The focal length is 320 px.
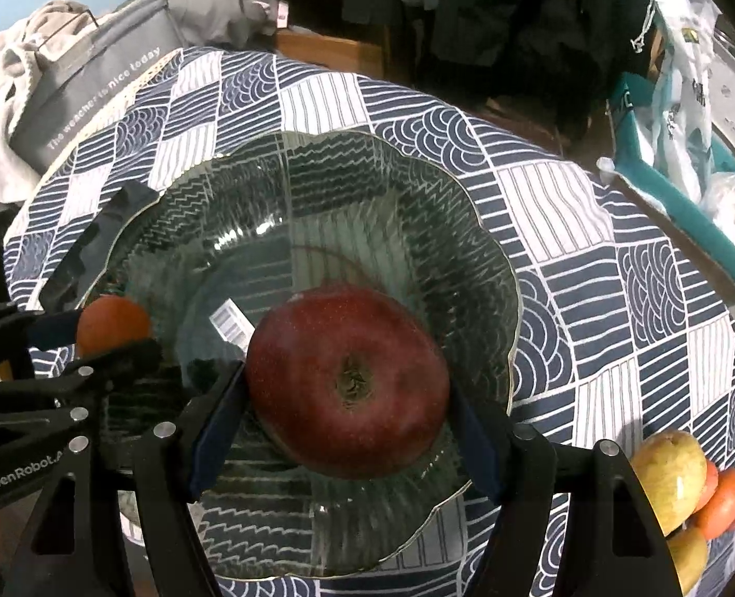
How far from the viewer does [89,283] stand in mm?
190

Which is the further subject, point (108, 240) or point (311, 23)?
point (311, 23)

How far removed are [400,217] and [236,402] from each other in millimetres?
147

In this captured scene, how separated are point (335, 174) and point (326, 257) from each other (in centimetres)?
6.4

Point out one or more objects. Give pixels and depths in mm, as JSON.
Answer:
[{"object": "dark red apple", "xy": [348, 380], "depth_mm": 84}]

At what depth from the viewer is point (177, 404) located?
0.166 m

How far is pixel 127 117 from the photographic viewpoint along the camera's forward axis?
0.866 ft

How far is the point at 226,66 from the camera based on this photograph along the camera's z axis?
268 millimetres

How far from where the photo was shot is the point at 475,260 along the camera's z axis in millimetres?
151

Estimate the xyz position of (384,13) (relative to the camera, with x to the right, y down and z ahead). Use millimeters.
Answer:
(37, -438, 349)

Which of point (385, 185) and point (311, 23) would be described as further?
point (311, 23)

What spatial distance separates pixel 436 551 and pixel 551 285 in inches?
5.92

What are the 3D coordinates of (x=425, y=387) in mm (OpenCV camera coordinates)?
(17, 25, 88)

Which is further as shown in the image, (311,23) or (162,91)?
(311,23)

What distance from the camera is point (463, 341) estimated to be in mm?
156

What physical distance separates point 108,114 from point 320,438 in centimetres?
47.5

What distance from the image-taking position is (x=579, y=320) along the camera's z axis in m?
0.149

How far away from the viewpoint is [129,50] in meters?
0.258
